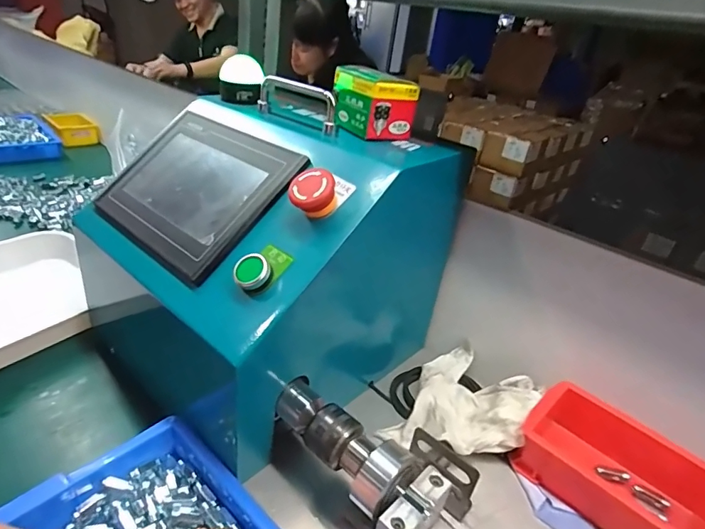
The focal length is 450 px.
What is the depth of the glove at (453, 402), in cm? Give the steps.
Opposite edges: (418, 387), (523, 443)
Physical span: about 12.3 cm
Span in pixels = sqrt((523 - 418)^2 + (443 - 387)^2) = 119 px
Depth = focal length * physical span / span in pixels = 450 * 12.3 / 119 = 46.5 cm
